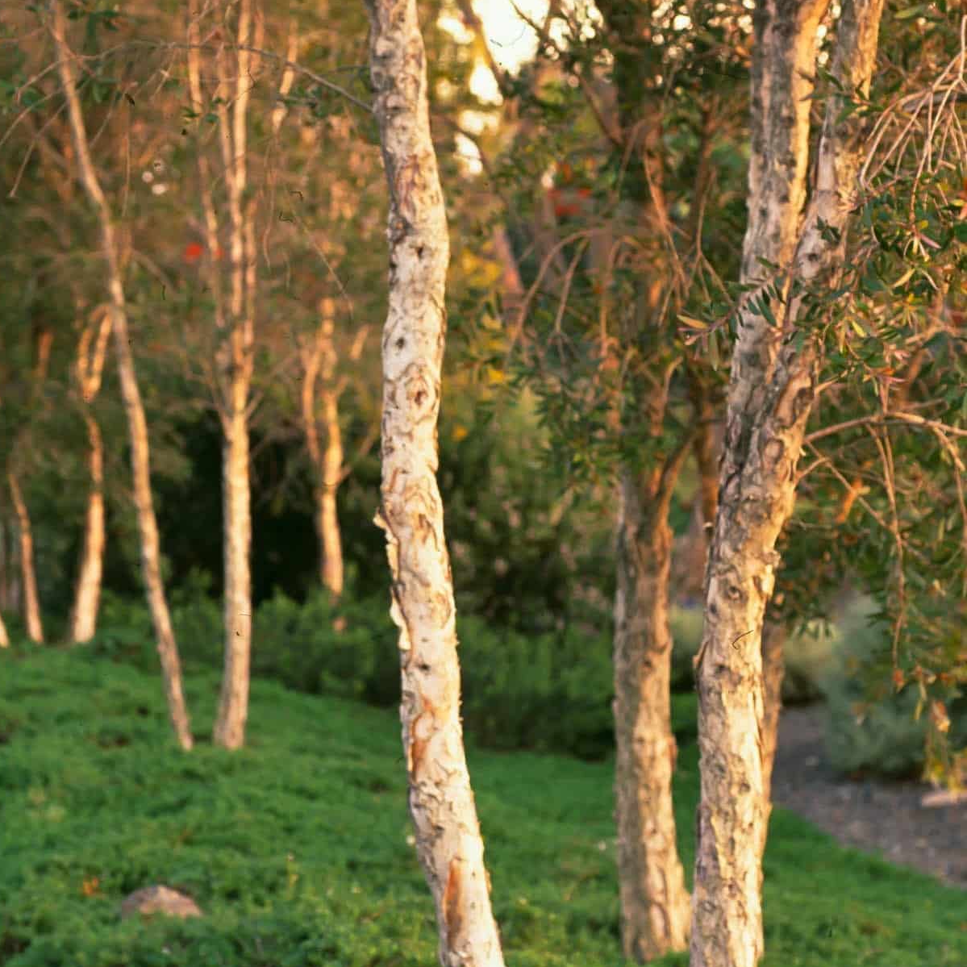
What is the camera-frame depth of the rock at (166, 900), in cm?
680.9
